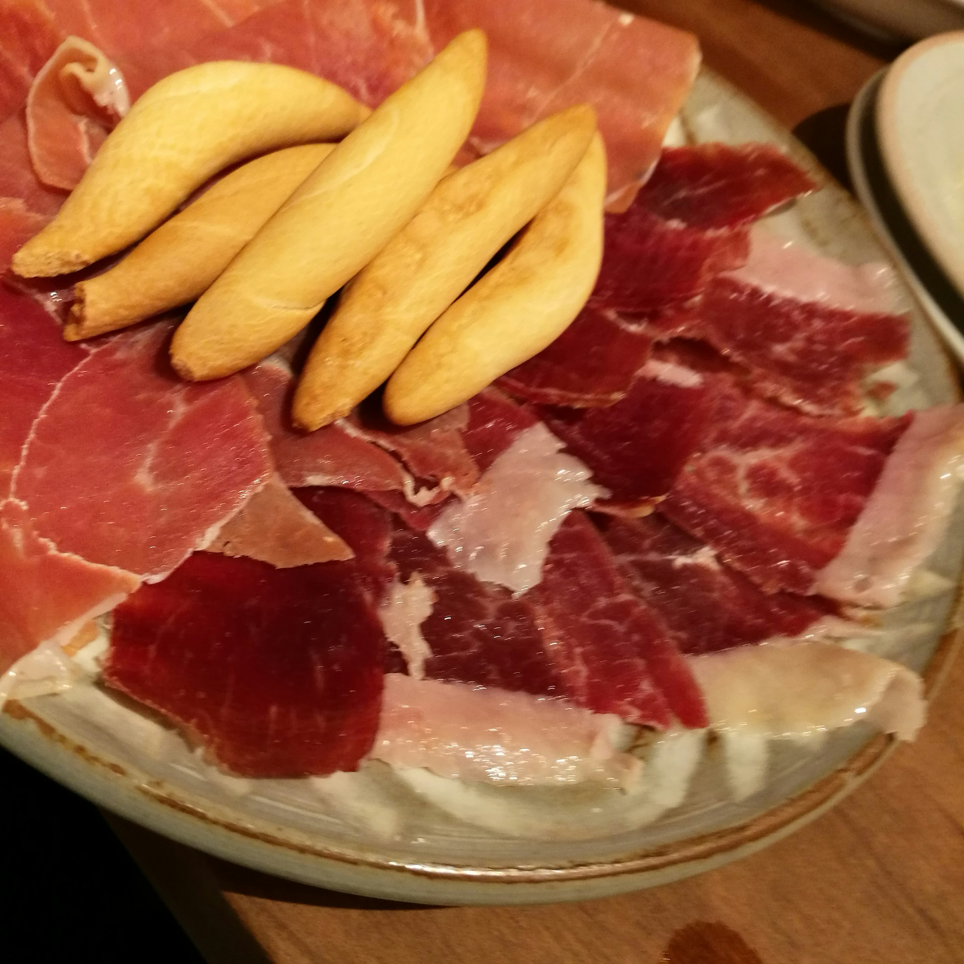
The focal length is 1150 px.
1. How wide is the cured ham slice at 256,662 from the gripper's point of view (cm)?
I'd say 5.6 cm.
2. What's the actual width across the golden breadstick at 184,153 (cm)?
I'd estimate 2.2 cm.
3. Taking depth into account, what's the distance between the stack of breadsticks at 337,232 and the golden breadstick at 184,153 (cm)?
About 3.7 cm.
